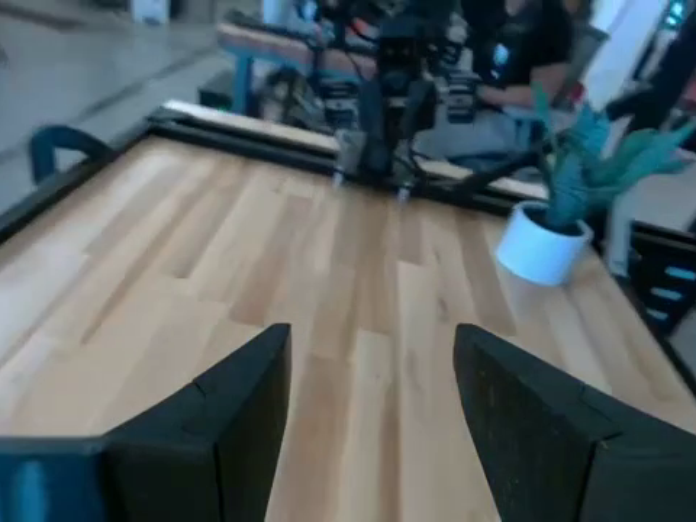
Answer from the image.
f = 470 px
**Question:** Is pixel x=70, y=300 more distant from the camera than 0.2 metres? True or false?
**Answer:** true

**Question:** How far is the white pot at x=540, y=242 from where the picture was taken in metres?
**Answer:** 0.602 metres

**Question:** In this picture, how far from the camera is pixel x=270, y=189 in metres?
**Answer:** 0.682 metres

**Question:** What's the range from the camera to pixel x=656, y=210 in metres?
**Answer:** 0.833 metres

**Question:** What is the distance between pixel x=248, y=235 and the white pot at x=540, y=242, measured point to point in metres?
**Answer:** 0.367 metres

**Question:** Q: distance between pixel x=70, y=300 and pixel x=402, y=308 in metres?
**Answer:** 0.327 metres

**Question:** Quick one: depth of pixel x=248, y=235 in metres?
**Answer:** 0.570 metres

